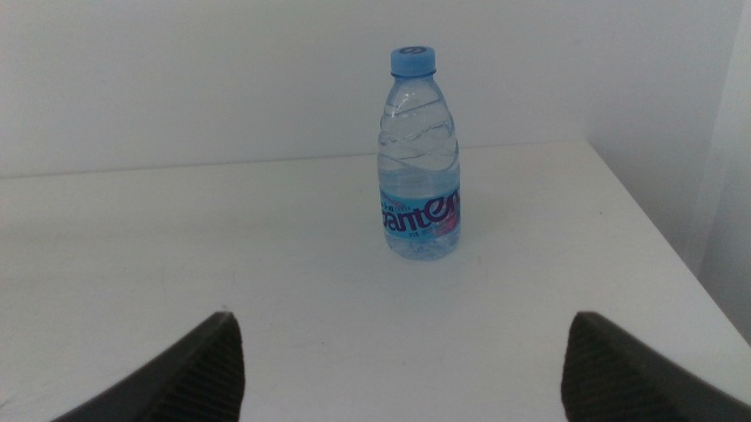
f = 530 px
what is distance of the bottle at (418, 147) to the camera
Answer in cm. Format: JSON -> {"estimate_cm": 39.0}
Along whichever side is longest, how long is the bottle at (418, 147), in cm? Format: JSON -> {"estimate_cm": 16.6}
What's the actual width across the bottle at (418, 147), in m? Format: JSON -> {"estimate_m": 0.060}
